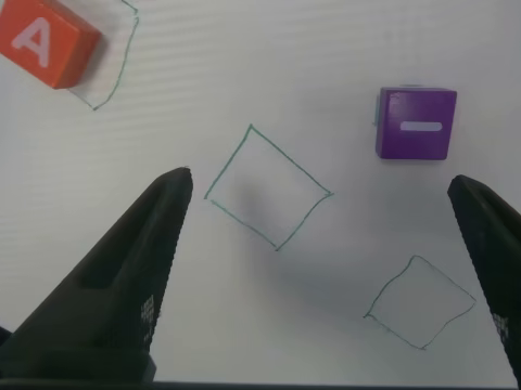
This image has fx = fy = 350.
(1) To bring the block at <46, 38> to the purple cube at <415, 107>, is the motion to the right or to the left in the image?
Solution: right
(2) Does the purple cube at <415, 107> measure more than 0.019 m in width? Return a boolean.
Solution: true
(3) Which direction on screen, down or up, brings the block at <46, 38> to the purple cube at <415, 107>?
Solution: down
